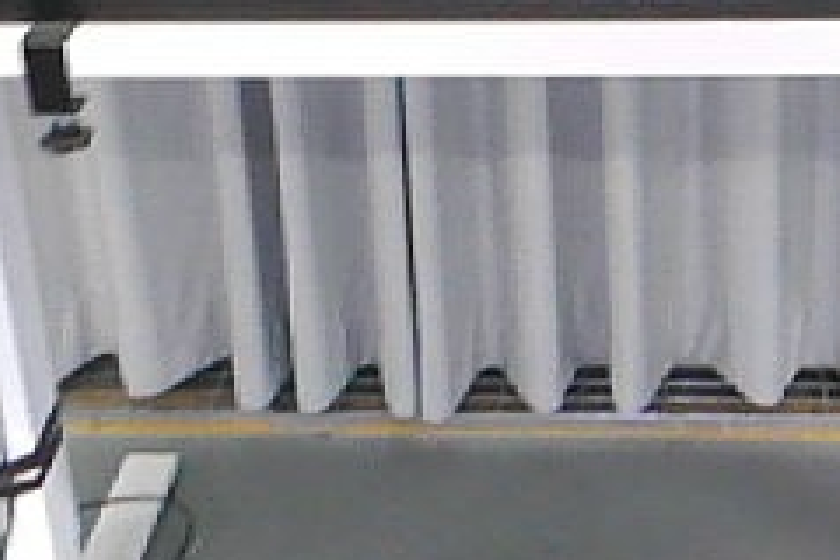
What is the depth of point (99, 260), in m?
2.201
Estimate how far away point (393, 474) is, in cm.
210.8
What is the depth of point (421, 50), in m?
1.171
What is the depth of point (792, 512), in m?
2.021
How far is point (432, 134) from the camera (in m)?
1.976
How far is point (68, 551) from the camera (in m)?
1.710
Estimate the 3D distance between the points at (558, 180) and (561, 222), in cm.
6.0
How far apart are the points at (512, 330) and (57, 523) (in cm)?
63.0
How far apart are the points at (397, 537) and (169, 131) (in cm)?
56.0
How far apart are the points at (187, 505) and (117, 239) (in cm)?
34.1
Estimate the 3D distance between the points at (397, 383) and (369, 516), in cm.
16.5
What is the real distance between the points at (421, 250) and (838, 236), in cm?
51.1
